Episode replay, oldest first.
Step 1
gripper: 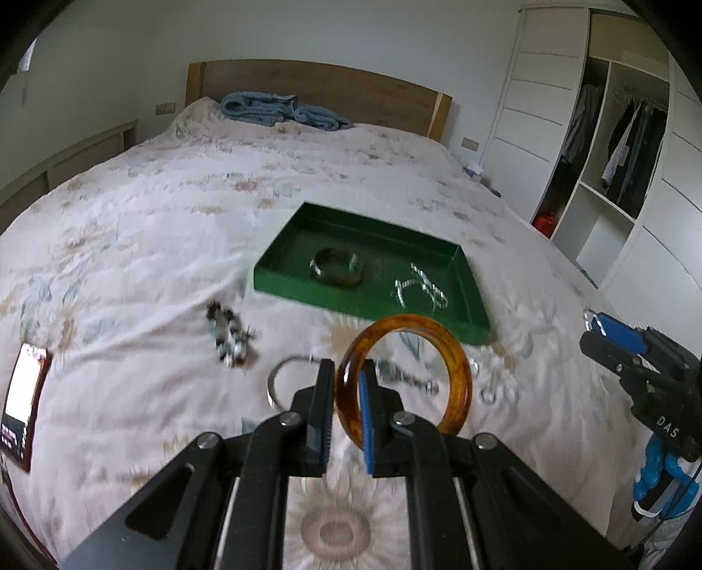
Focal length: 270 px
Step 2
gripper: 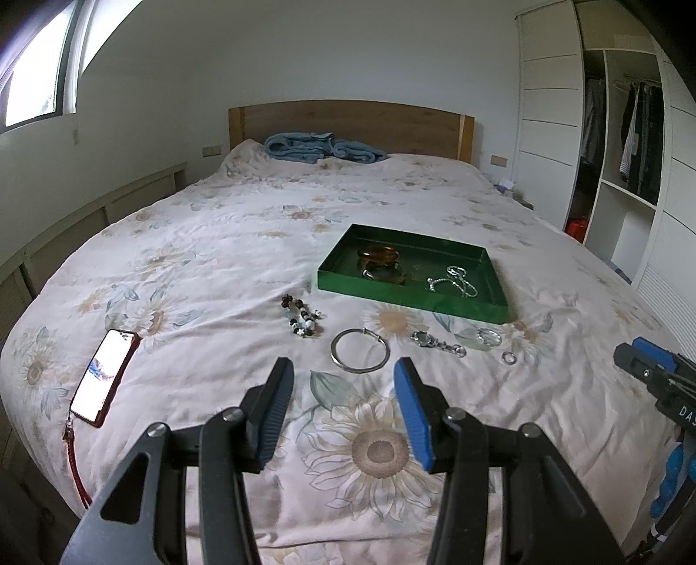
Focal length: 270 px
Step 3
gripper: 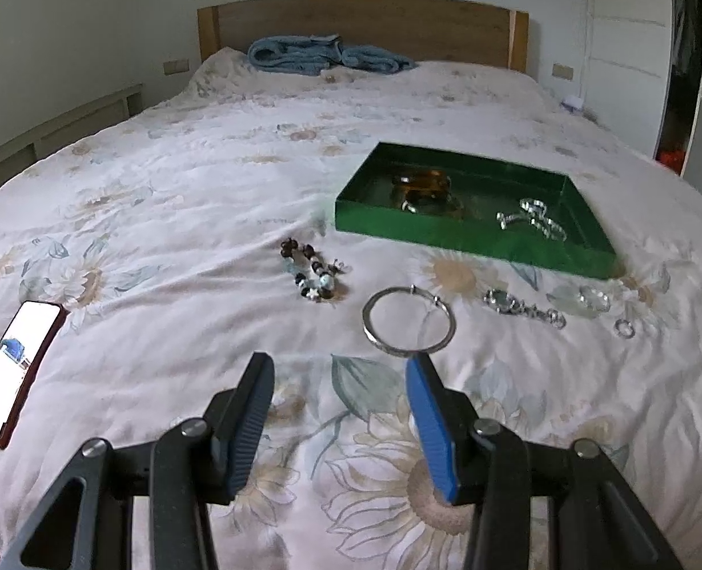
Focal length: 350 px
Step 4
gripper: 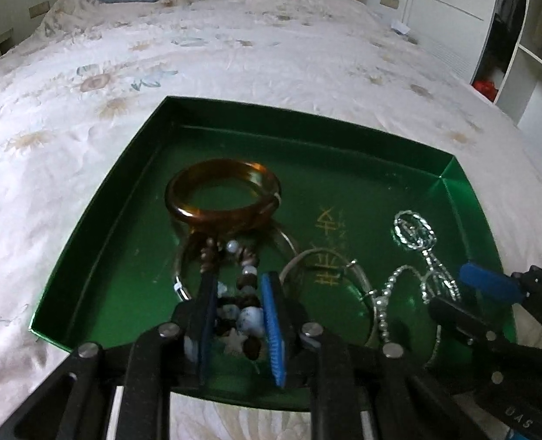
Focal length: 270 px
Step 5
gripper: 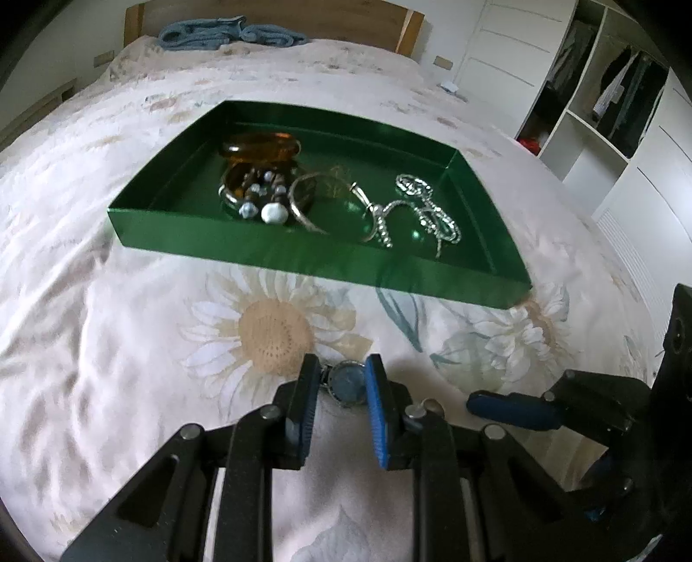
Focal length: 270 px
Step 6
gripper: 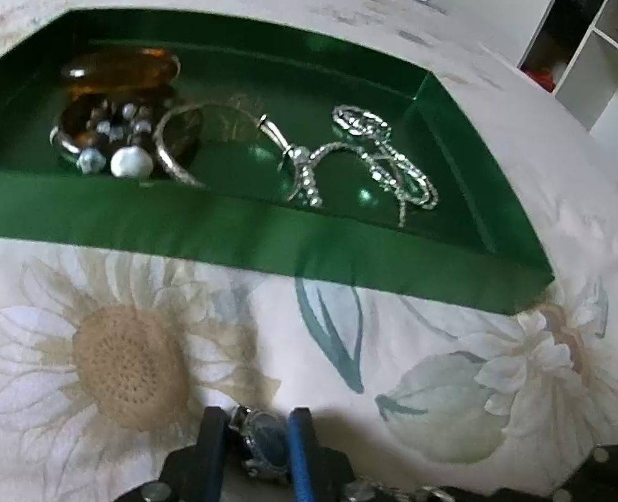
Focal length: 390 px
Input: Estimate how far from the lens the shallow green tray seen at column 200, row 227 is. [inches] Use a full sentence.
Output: The distance from the camera to the shallow green tray seen at column 200, row 227 is 4.9 inches.
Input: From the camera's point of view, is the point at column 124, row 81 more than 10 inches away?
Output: Nope.
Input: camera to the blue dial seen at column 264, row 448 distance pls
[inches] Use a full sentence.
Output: The distance between the camera and the blue dial seen at column 264, row 448 comes out to 3.7 inches.
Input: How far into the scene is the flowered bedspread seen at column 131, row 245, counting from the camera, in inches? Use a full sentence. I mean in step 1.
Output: The range from the camera to the flowered bedspread seen at column 131, row 245 is 12.6 inches.
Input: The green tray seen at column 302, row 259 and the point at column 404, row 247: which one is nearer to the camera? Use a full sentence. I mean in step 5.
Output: For the green tray seen at column 302, row 259 versus the point at column 404, row 247, closer to the camera is the green tray seen at column 302, row 259.
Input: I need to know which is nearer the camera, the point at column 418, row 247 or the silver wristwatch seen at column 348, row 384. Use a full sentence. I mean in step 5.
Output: Comparing the point at column 418, row 247 with the silver wristwatch seen at column 348, row 384, the nearer to the camera is the silver wristwatch seen at column 348, row 384.
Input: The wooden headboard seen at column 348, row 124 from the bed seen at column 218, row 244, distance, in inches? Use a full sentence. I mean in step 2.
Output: Going straight from the wooden headboard seen at column 348, row 124 to the bed seen at column 218, row 244 covers 60.5 inches.
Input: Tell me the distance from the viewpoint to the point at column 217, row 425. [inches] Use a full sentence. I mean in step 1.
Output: Along the camera's viewing axis, the point at column 217, row 425 is 7.4 inches out.
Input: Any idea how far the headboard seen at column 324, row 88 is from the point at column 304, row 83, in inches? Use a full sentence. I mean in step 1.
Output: As the crow flies, the headboard seen at column 324, row 88 to the point at column 304, row 83 is 5.4 inches.
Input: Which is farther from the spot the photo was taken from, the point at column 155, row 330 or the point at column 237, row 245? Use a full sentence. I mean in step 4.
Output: Looking at the point at column 155, row 330 and the point at column 237, row 245, the one further back is the point at column 237, row 245.
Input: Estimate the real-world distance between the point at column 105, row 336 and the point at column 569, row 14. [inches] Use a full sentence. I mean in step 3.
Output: Measured in 3D, the distance from the point at column 105, row 336 to the point at column 569, row 14 is 99.5 inches.
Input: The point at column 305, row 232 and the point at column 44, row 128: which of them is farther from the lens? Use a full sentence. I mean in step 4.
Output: When the point at column 305, row 232 and the point at column 44, row 128 are compared by camera distance, the farther is the point at column 44, row 128.
